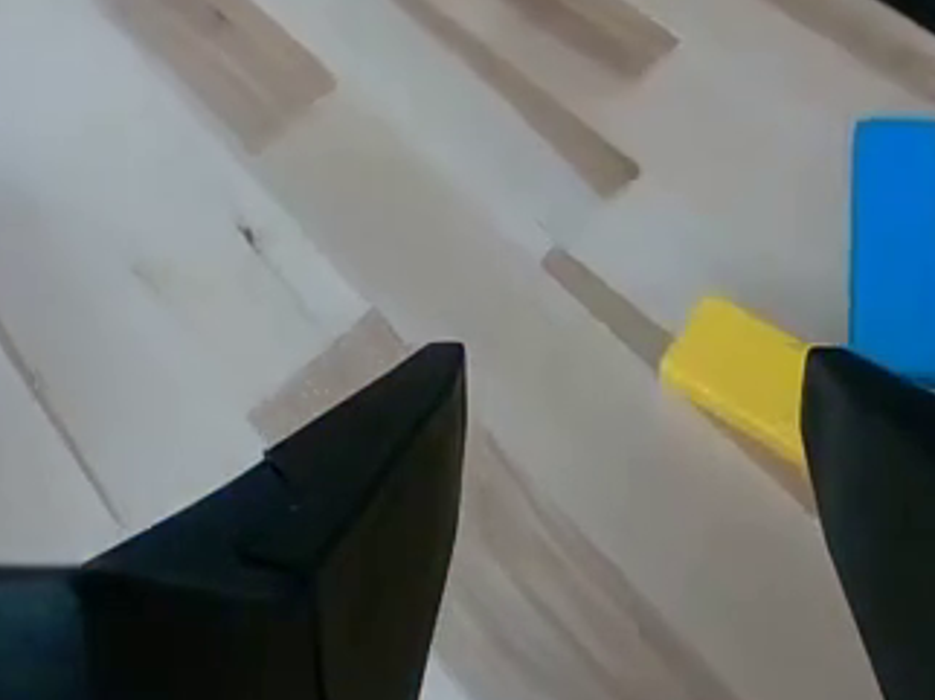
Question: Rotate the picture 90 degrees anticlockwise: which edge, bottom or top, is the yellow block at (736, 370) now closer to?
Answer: top

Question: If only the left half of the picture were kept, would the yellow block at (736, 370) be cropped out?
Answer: yes

